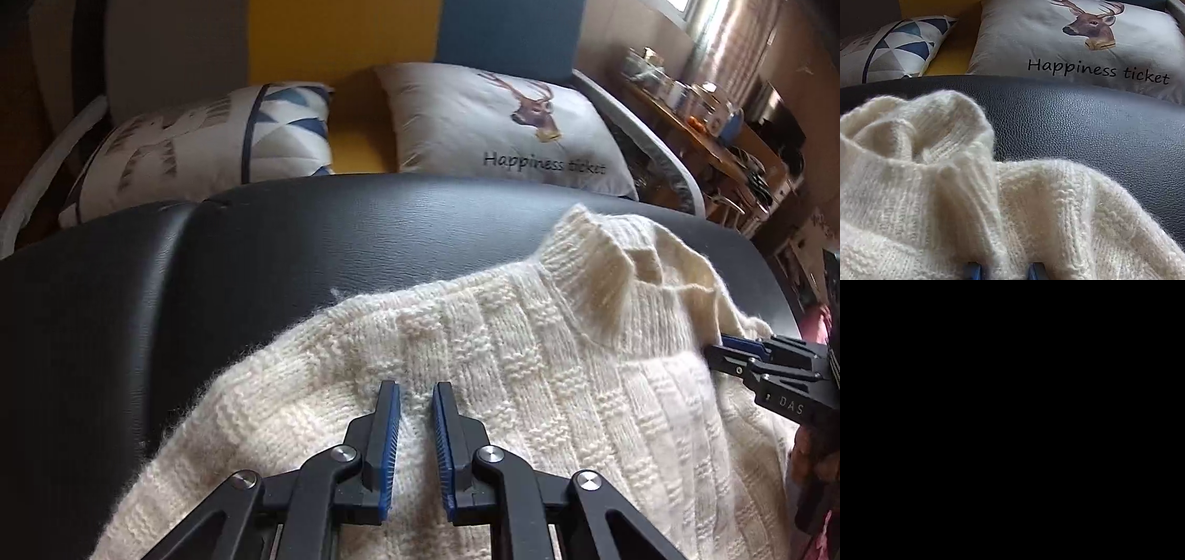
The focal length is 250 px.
Please identify which of the spot at pixel x=1170, y=216 and the sweater seen at x=874, y=244 is nearest the camera. Reply in plain English.
Between the spot at pixel x=1170, y=216 and the sweater seen at x=874, y=244, the lens is nearest to the sweater seen at x=874, y=244.

Please identify which of the spot at pixel x=844, y=184 and the spot at pixel x=851, y=255 is nearest the camera. Reply in plain English.
Between the spot at pixel x=844, y=184 and the spot at pixel x=851, y=255, the lens is nearest to the spot at pixel x=851, y=255.

In this picture, how far from the camera is the spot at pixel x=874, y=212? Reply in plain English.
Along the camera's viewing axis, the spot at pixel x=874, y=212 is 12.3 cm out.

depth from camera for the spot at pixel x=1072, y=178
Reply in plain English.
The spot at pixel x=1072, y=178 appears at a camera distance of 12.5 cm.

How far from the camera would you say the spot at pixel x=1132, y=265 is? Reply in plain English.
The distance between the lens and the spot at pixel x=1132, y=265 is 11.4 cm.

Between the spot at pixel x=874, y=212 and the sweater seen at x=874, y=244, how far is it? Reply in plain English.
As the crow flies, the sweater seen at x=874, y=244 to the spot at pixel x=874, y=212 is 2.0 cm.

